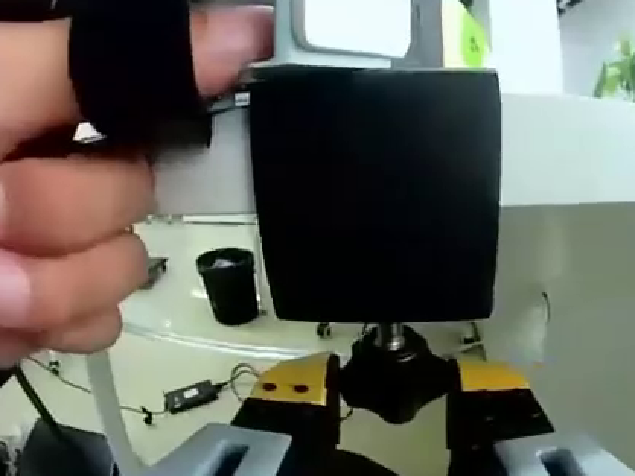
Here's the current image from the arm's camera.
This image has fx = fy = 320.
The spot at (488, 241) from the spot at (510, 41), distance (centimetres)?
Around 314.6 centimetres.
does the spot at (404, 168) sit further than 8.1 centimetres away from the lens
Nope.
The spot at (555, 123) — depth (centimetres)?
Roughly 4.8 centimetres.
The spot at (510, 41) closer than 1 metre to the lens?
Nope.
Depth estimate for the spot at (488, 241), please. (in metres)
Depth: 0.057 metres.
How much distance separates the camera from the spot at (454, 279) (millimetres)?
Close to 62 millimetres.
